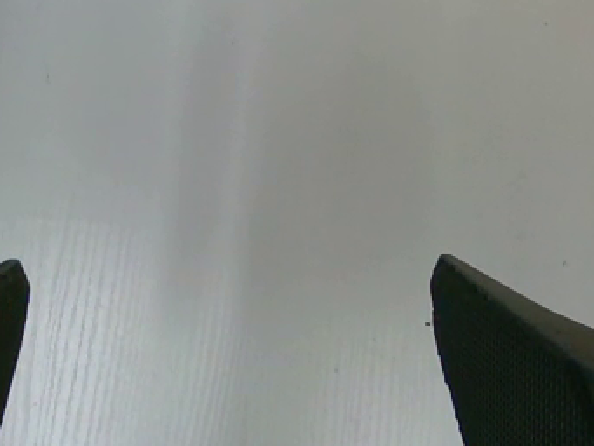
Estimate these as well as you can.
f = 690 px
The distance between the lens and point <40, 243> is 34.8 cm.
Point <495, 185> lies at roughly 38.8 cm from the camera.
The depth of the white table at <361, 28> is 37.7 cm.
